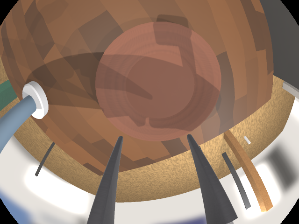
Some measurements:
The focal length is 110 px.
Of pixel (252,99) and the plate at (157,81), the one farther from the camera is pixel (252,99).
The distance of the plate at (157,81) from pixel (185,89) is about five centimetres.
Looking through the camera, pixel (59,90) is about fifteen centimetres away.
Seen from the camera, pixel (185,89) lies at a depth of sixteen centimetres.
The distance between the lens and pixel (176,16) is ten centimetres.
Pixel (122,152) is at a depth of twenty-four centimetres.
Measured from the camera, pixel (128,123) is eighteen centimetres away.
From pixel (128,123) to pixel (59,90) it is fifteen centimetres.
